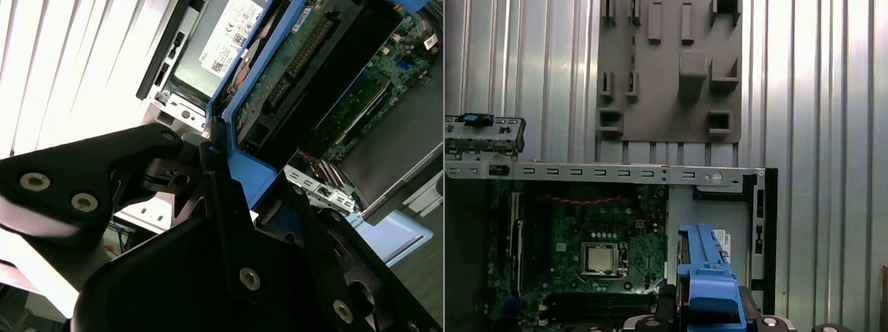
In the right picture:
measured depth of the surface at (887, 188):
467 millimeters
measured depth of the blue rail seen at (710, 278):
127 millimeters
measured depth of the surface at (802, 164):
472 millimeters
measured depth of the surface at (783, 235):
472 millimeters
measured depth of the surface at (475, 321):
448 millimeters
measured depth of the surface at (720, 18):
471 millimeters
